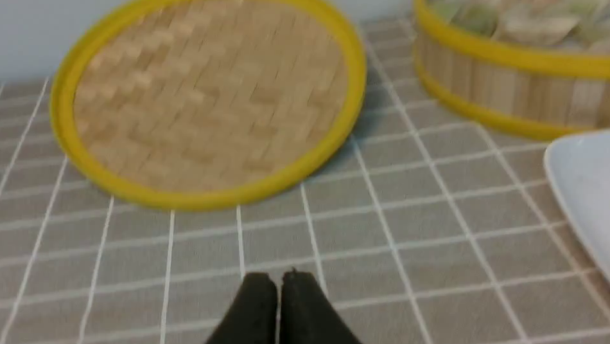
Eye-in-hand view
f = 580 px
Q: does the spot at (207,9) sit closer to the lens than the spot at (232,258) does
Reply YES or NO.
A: NO
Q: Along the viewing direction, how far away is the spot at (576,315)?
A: 0.314 m
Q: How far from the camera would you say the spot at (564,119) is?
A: 0.417 m
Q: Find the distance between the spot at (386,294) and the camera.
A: 0.334 m
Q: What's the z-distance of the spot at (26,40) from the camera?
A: 0.584 m
